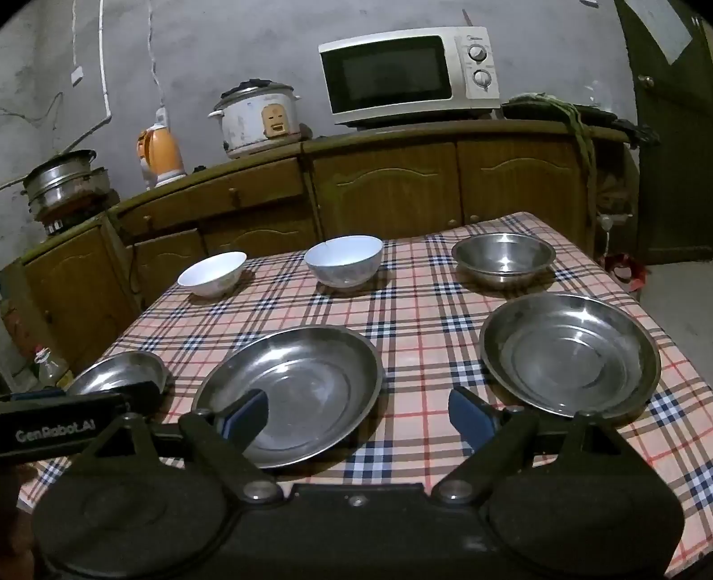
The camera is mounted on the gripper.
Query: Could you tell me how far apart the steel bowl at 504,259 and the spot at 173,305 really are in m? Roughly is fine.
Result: 0.62 m
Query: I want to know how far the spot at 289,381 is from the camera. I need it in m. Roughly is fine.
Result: 0.36 m
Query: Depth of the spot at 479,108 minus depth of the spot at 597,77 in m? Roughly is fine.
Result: -0.14 m
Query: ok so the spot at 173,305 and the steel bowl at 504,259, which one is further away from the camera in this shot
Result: The spot at 173,305
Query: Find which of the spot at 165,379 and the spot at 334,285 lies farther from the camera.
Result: The spot at 334,285
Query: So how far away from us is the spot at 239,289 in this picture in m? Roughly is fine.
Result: 0.61 m
